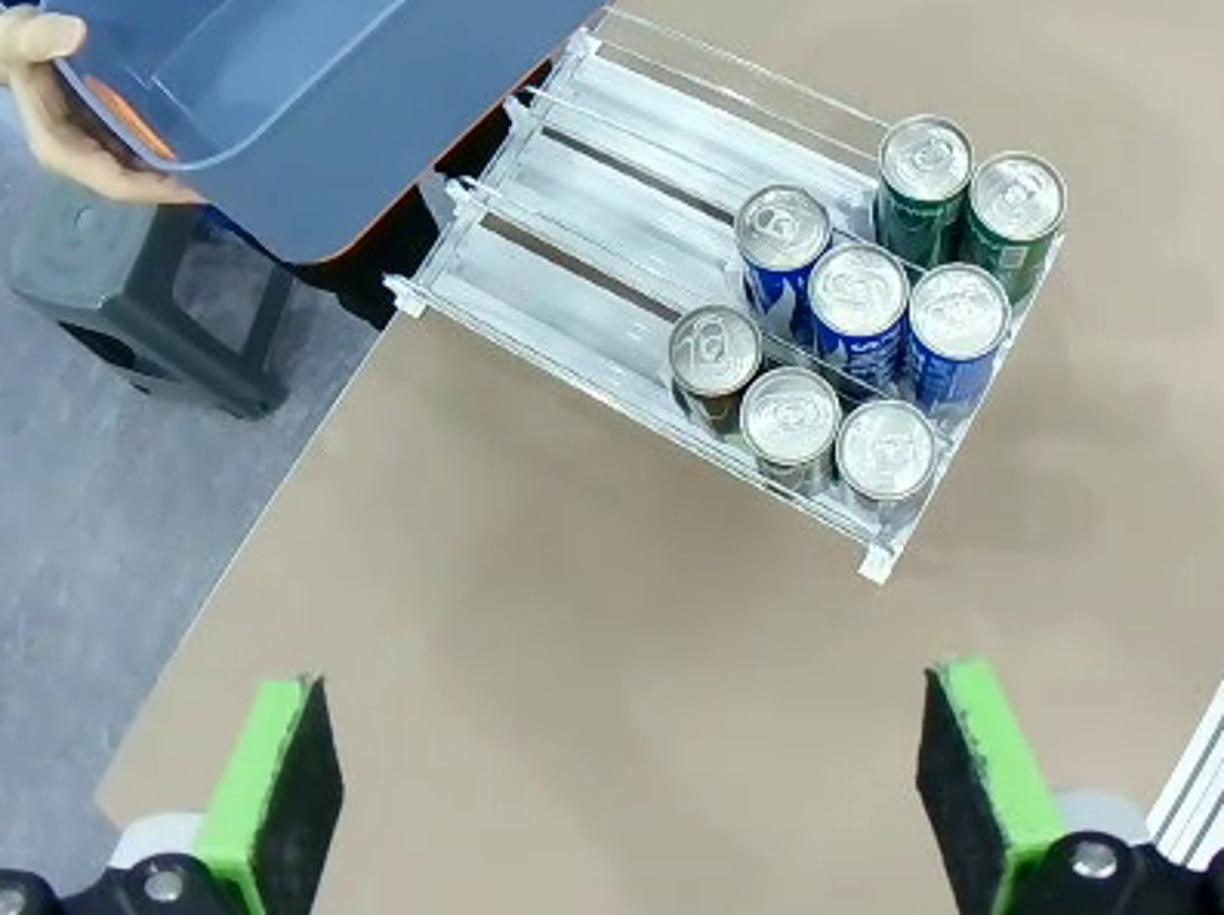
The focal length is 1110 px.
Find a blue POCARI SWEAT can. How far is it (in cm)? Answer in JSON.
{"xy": [957, 312], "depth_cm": 54.6}
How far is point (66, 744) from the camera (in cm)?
163.1
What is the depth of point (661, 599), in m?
0.675
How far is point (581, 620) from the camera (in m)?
0.680
